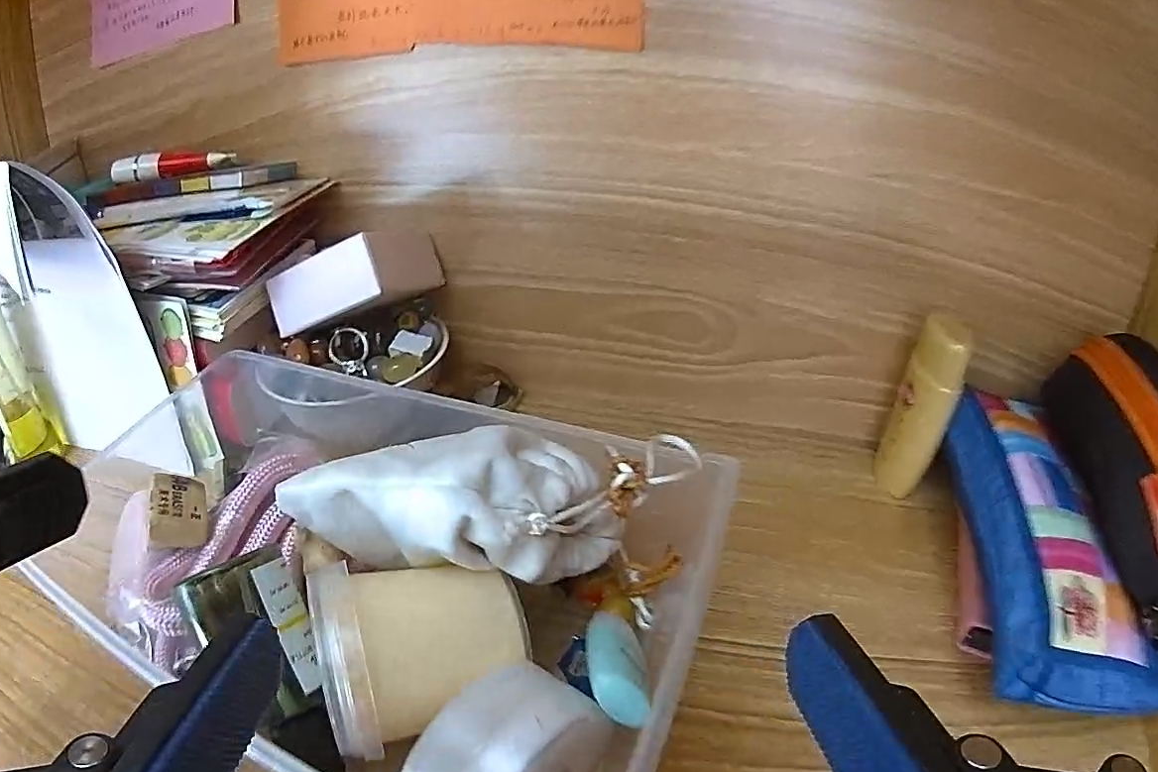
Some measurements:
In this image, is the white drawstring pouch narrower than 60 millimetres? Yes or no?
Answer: Yes.
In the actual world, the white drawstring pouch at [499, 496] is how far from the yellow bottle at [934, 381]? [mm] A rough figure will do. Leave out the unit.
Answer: 229
